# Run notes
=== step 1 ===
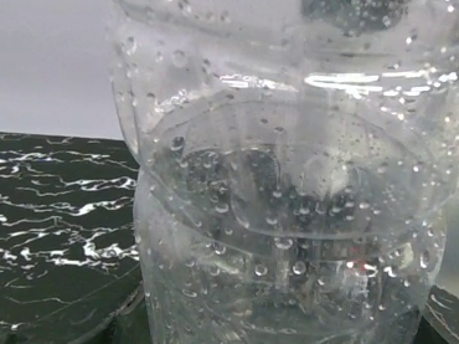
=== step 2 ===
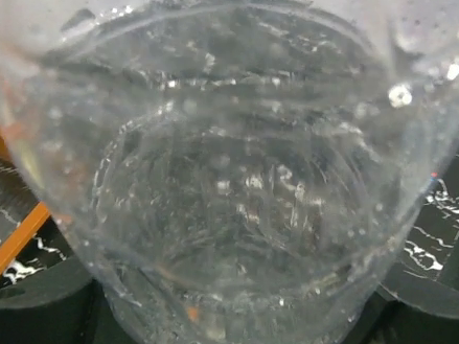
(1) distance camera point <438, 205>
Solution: That's 553 millimeters.
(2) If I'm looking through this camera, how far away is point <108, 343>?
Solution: 87 millimeters, roughly.
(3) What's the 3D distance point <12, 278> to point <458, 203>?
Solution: Best guess: 582 millimeters.
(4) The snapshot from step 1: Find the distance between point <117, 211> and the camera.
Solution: Its depth is about 723 millimeters.
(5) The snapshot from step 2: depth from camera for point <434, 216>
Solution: About 544 millimeters from the camera.
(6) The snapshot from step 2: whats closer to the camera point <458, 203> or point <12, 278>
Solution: I'd say point <12, 278>.
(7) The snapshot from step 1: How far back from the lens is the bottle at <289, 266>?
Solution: Approximately 82 millimeters.
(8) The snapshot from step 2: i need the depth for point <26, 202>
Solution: Its depth is about 537 millimeters.
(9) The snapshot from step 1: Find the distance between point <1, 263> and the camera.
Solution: Somewhere near 641 millimeters.
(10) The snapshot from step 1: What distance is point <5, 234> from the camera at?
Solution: Somewhere near 683 millimeters.
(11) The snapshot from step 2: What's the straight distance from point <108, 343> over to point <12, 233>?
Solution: Around 488 millimeters, point to point.
